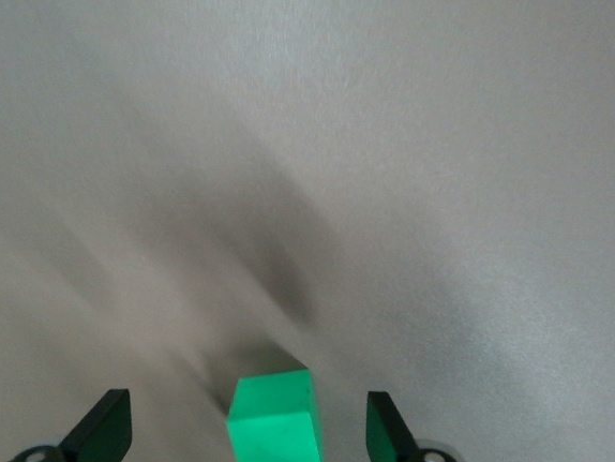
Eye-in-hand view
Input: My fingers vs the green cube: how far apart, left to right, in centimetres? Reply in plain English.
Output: That's 1.0cm to the right.
